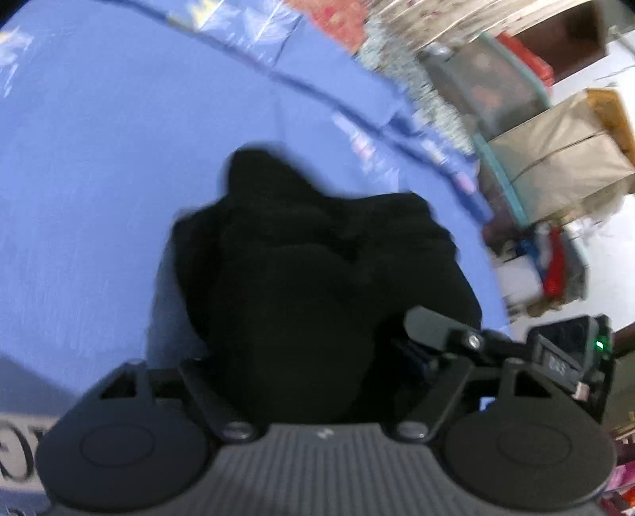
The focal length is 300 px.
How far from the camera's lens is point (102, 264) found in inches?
4.47

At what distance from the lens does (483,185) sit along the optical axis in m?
0.828

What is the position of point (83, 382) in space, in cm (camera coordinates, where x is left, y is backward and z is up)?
(10.1, -8.6, -4.6)

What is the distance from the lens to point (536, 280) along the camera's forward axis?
702 mm

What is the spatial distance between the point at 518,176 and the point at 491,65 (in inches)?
23.71

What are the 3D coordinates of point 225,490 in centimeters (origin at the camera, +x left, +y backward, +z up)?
(1.8, -4.1, -4.0)

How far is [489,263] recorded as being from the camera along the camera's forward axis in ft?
2.299

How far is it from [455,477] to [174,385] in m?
0.081

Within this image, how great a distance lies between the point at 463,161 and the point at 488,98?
1.574ft

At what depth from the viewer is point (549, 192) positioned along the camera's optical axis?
67.6cm

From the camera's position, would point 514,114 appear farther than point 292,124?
Yes

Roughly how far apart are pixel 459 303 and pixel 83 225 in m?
0.200

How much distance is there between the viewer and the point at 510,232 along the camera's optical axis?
78.5 centimetres

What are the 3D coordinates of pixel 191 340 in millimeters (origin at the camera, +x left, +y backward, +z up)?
(67, -135, -34)

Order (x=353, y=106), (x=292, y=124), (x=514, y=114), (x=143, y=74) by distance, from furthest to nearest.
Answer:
(x=514, y=114), (x=353, y=106), (x=292, y=124), (x=143, y=74)

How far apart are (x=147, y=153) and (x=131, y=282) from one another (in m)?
0.090

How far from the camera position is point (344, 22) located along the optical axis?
1.400ft

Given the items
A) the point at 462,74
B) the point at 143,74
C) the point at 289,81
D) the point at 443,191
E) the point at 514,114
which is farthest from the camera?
the point at 462,74

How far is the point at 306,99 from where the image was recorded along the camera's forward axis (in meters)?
0.348

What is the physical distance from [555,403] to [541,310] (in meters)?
0.957

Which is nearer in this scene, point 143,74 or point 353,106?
point 143,74

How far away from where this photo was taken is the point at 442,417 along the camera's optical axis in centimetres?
6.3

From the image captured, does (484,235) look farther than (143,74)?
Yes
